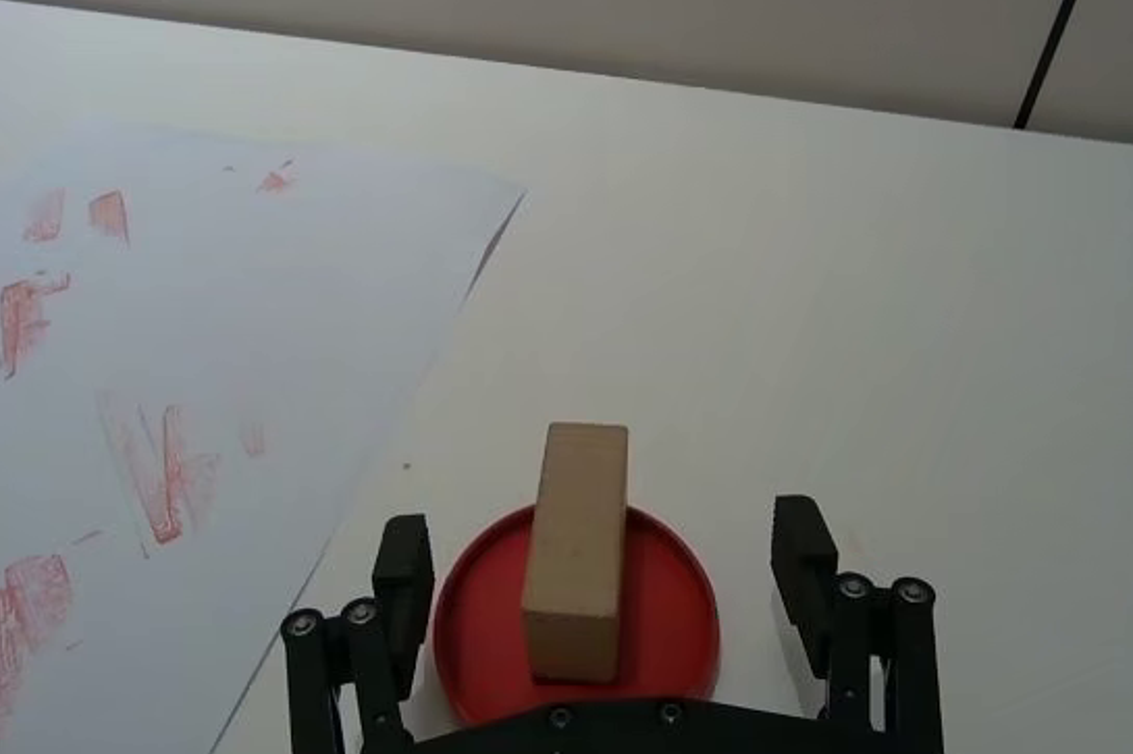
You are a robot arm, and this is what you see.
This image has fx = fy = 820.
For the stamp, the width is 1.8 cm.
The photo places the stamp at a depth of 16.4 cm.
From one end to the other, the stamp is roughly 5.3 cm.
